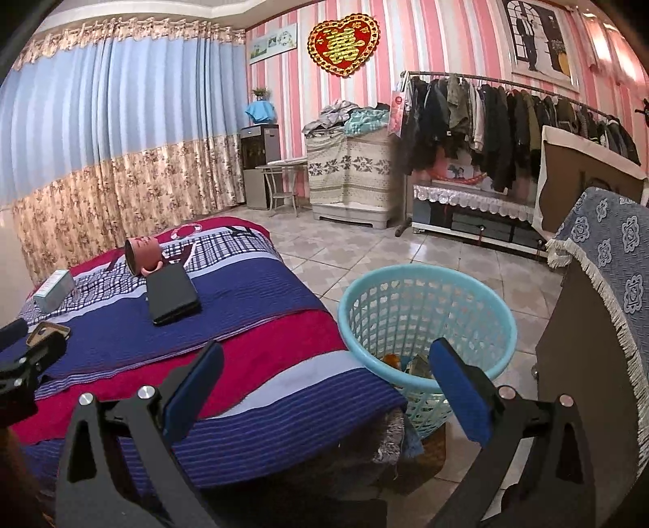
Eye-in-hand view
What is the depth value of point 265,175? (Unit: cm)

268.3 cm

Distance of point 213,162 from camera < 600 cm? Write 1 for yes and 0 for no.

1

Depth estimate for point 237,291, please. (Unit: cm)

35.4 cm

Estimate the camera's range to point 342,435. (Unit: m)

0.178 m

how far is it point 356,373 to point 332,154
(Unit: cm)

204.4 cm

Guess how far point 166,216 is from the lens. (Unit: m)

2.313 m

